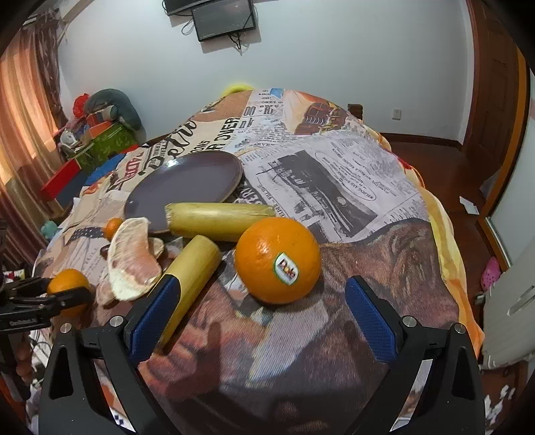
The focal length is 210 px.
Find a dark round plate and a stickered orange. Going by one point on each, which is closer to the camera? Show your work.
Dark round plate: pixel (205, 175), depth ≈ 31.4 cm
Stickered orange: pixel (277, 259), depth ≈ 13.2 cm
Comparison: 13.2 < 31.4
Answer: stickered orange
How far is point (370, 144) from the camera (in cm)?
33.5
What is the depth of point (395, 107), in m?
1.226
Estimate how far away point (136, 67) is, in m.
1.057
